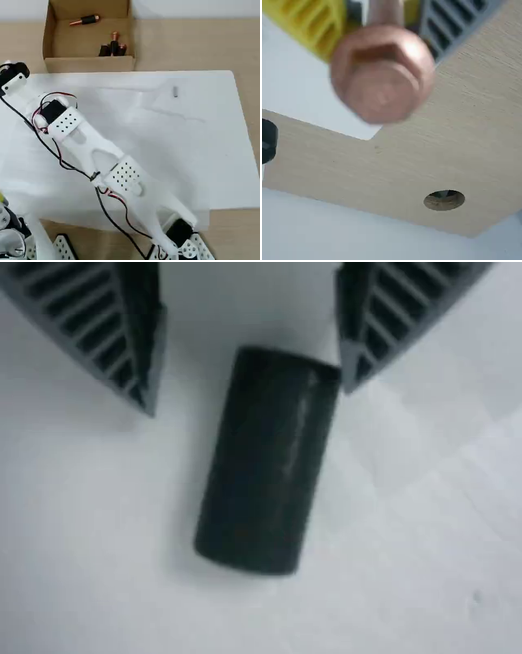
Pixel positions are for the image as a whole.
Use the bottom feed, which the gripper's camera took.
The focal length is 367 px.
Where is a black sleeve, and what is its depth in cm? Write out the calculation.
Position in the image: (266, 466)
Opposite edges: (242, 570), (292, 353)
Size in the image = sqrt((292 - 242)^2 + (570 - 353)^2) = 223 px
True size ≈ 6.6 cm
Distance from the camera = focal length * true size / size in the image = 367 * 6.6 / 223 = 10.9 cm
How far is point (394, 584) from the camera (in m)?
0.125
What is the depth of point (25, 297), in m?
0.066
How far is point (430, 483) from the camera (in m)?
0.128
